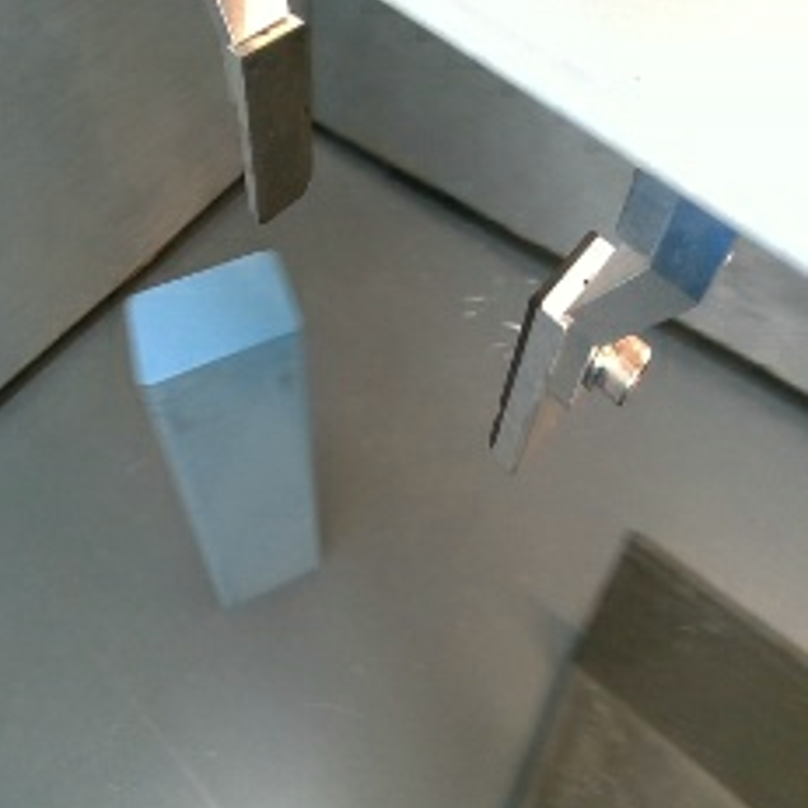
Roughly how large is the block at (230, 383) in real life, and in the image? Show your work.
Real size ≈ 10.0 cm
Endpoints: (191, 277), (302, 572)
Apparent size = √((302 - 191)² + (572 - 277)²) = 315 px
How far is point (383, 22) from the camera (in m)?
0.330
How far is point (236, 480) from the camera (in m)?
0.165
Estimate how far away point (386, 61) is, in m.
0.333
